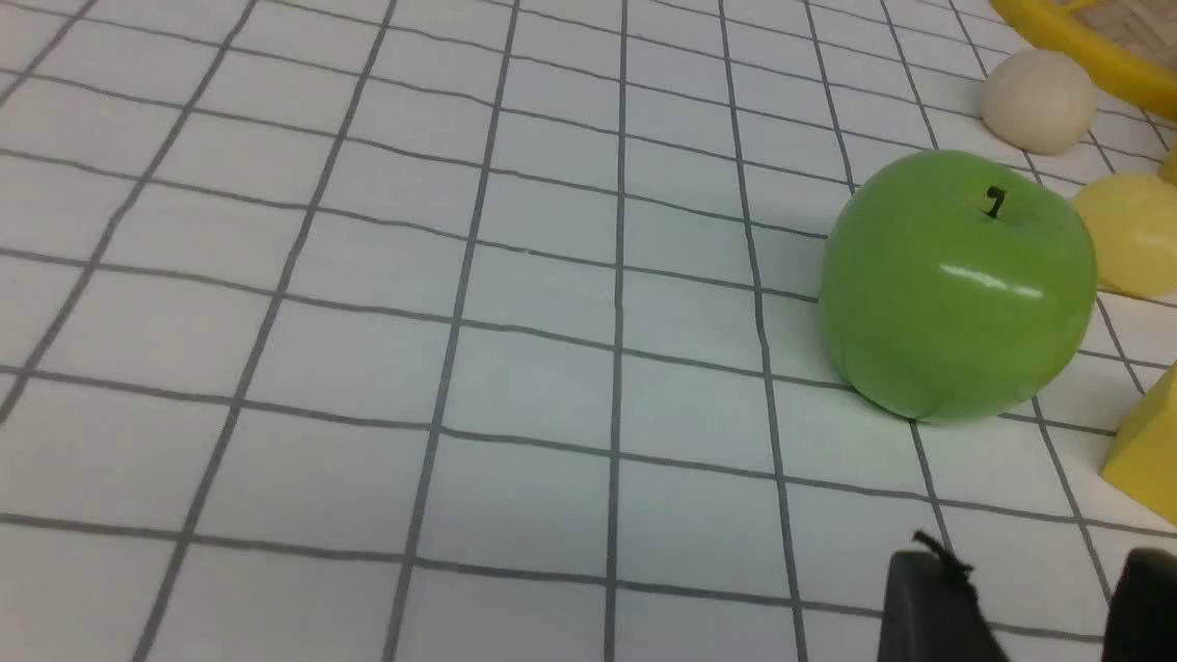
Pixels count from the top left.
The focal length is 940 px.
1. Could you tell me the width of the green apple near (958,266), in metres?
roughly 0.074 m
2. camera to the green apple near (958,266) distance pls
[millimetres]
roughly 243 mm
